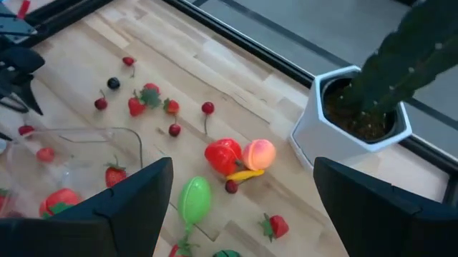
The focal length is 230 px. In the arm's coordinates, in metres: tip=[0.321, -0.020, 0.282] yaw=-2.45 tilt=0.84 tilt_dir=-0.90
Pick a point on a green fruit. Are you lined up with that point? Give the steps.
Green fruit: at (194, 200)
Where the gripper would land if lowered straight down: (230, 222)
Offset right in the picture ≈ -0.056 m
Offset up in the picture ≈ 0.027 m
Picture right, in the arm's axes = (cos(yaw), sin(yaw)) = (cos(-2.45), sin(-2.45)) = (-0.770, -0.638)
Picture up, in the arm's axes = (-sin(yaw), cos(yaw)) = (0.638, -0.770)
Move = offset right * picture right + offset up * picture up = -0.056 * (-0.770, -0.638) + 0.027 * (0.638, -0.770) = (0.060, 0.015) m
New position = tip + move = (0.321, -0.020) + (0.060, 0.015) = (0.381, -0.005) m
Distance to move = sqrt(0.060^2 + 0.015^2) = 0.062 m
Lined up (within 0.02 m)? 0.062 >= 0.02, so no
